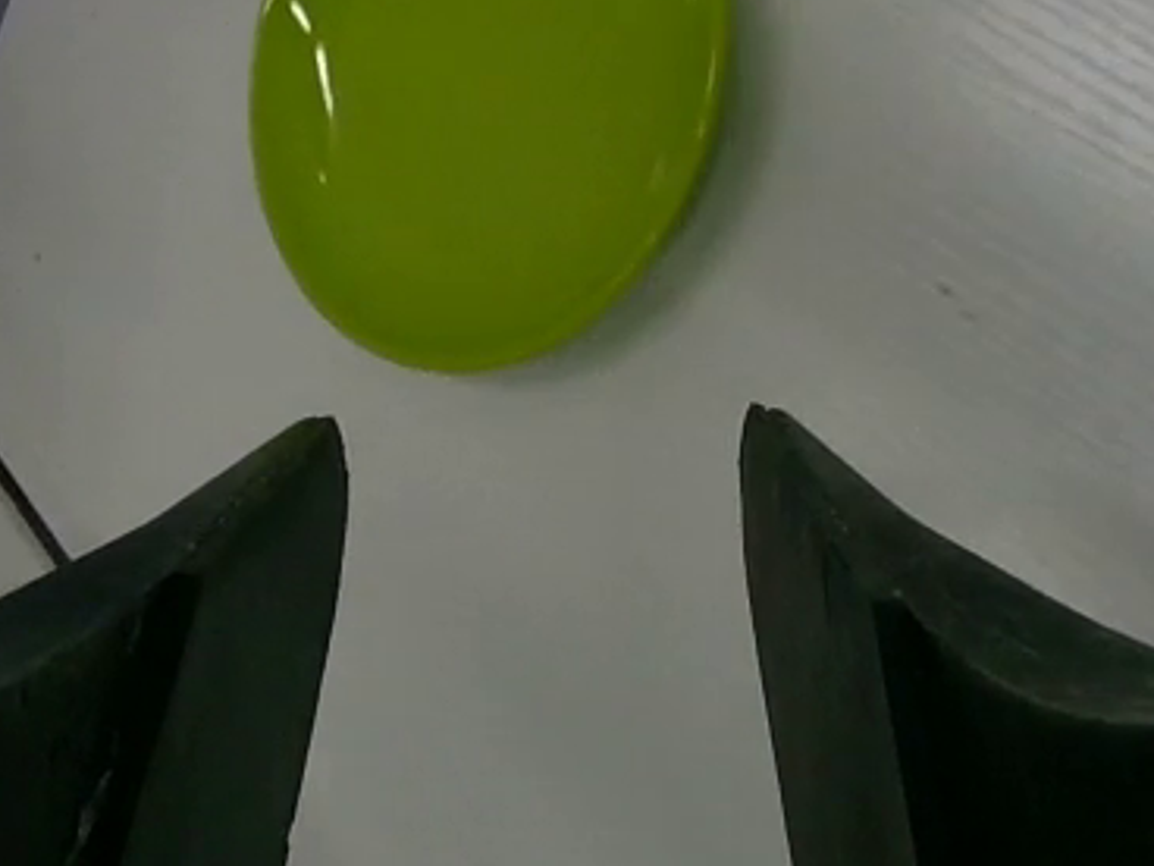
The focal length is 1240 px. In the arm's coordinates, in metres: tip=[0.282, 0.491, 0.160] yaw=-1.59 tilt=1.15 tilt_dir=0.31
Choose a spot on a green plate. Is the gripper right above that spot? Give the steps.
Green plate: pixel (493, 17)
Where the gripper would land: (920, 460)
Error right in the picture ≈ -0.097 m
Error up in the picture ≈ 0.112 m
Picture right, in the arm's axes = (cos(yaw), sin(yaw)) = (cos(-1.59), sin(-1.59)) = (-0.019, -1.000)
Picture up, in the arm's axes = (-sin(yaw), cos(yaw)) = (1.000, -0.019)
Move = error right × picture right + error up × picture up = -0.097 × (-0.019, -1.000) + 0.112 × (1.000, -0.019) = (0.114, 0.095) m
New position = tip + move = (0.282, 0.491) + (0.114, 0.095) = (0.396, 0.586) m
Length of the move = √(0.114² + 0.095²) = 0.148 m
Lined up (within 0.02 m)? 0.148 ≥ 0.02, so no
